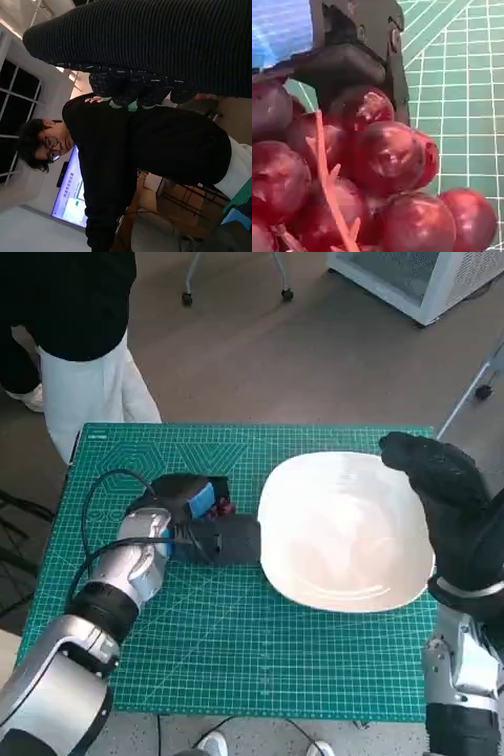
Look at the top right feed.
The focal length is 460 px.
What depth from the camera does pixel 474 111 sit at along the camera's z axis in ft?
0.648

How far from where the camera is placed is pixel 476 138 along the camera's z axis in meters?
0.186

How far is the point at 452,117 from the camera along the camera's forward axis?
196mm

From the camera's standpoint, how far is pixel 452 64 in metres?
0.222

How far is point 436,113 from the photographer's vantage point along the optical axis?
0.653 feet

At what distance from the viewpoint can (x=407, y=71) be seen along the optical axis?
0.222 m

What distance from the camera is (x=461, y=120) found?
19.4cm

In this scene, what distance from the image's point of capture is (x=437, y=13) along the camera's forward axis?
0.256 metres
